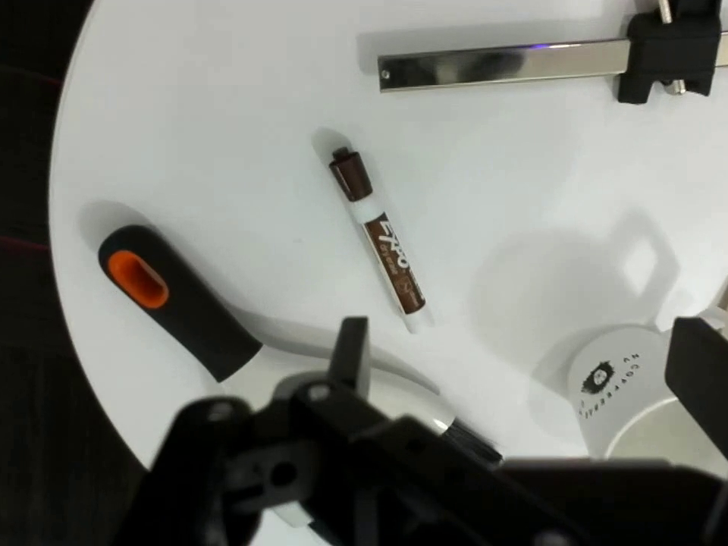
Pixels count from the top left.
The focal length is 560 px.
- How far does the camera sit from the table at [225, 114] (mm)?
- 310mm
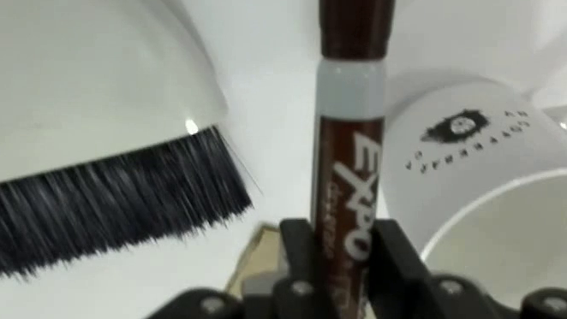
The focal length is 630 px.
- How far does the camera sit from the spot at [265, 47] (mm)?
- 277mm
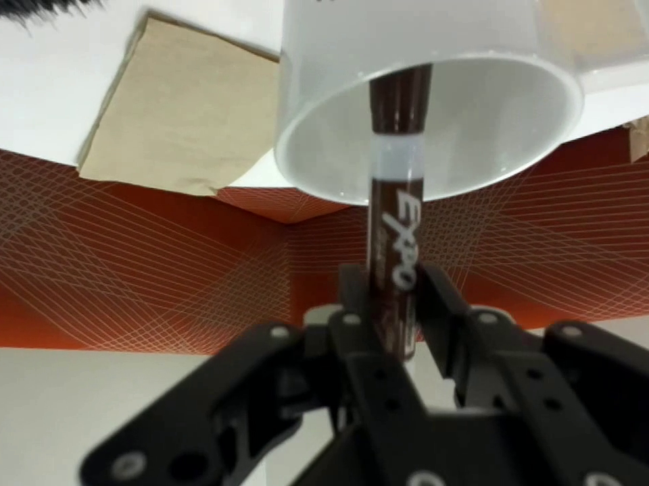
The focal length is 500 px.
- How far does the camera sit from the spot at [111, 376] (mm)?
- 1189mm
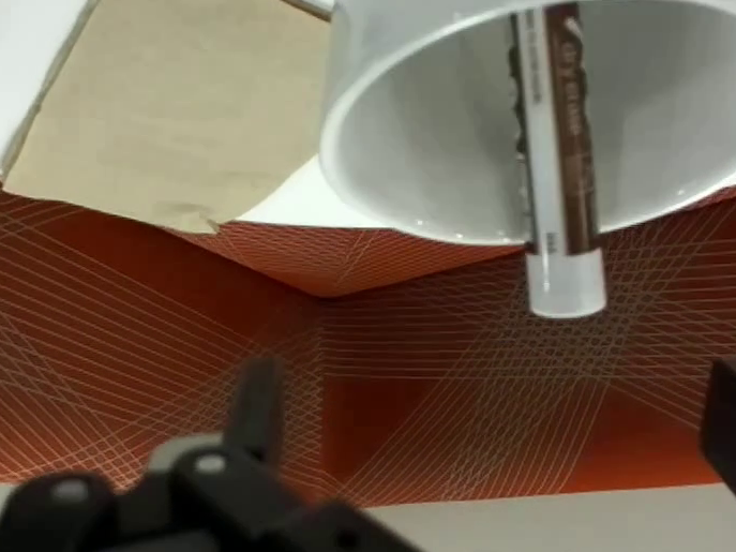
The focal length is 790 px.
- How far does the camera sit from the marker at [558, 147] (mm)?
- 188mm
